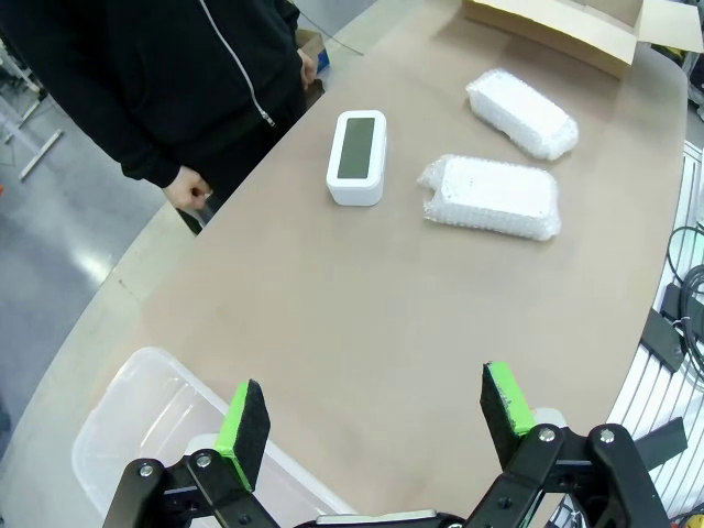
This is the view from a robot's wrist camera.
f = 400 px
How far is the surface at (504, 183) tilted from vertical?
approximately 89°

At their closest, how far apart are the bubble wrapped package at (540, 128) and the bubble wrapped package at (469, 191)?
approximately 4.6 cm

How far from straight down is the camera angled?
approximately 25°

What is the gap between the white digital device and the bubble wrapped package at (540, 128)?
approximately 13.3 cm

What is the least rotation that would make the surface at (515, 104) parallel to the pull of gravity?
approximately 89°

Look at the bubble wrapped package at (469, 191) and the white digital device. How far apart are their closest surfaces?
approximately 4.7 cm

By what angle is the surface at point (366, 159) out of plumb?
approximately 89°

